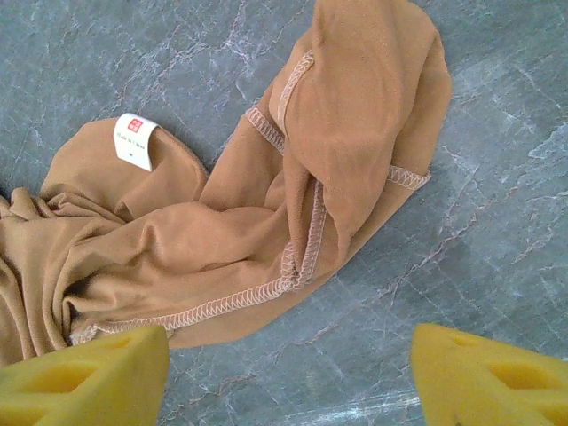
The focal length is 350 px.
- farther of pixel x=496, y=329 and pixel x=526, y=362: Pixel x=496, y=329.
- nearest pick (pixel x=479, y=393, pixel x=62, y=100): Pixel x=479, y=393.
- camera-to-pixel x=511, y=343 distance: 6 inches.
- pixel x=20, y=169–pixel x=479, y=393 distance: 13 inches.
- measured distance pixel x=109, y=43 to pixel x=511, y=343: 11 inches.
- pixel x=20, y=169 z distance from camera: 10 inches.
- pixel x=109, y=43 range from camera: 9 inches.
